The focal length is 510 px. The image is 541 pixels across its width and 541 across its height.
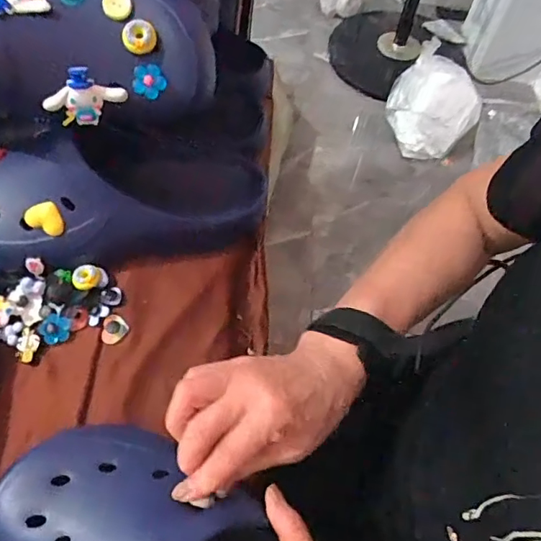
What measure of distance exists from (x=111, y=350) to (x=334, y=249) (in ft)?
2.93

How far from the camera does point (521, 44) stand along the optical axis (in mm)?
1519

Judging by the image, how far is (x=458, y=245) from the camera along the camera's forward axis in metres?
0.41

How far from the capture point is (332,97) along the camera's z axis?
1423mm

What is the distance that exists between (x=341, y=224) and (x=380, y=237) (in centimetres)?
10.7

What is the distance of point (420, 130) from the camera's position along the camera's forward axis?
51.91 inches

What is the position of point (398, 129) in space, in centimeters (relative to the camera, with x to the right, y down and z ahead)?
(33.6, -36.8, 133.8)

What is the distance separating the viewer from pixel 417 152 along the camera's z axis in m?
1.35

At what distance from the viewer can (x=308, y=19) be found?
1.64 metres

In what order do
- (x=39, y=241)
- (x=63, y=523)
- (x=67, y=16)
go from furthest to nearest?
(x=39, y=241) → (x=67, y=16) → (x=63, y=523)

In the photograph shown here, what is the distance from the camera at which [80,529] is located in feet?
1.04

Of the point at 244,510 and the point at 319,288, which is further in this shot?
the point at 319,288

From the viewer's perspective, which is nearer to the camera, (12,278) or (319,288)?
(12,278)

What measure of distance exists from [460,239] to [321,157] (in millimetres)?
1029

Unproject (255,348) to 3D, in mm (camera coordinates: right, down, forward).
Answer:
(-14, 71, 464)

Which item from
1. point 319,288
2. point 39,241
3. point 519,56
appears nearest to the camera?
point 39,241

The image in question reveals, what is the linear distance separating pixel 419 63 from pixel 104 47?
46.17 inches

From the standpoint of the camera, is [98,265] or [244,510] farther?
[98,265]

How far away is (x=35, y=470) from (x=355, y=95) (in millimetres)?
1324

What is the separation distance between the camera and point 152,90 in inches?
15.40

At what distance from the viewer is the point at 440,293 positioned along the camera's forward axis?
402mm

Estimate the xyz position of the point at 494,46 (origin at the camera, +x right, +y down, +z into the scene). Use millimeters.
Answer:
(679, -679, 1550)

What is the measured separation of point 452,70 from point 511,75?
0.31 m
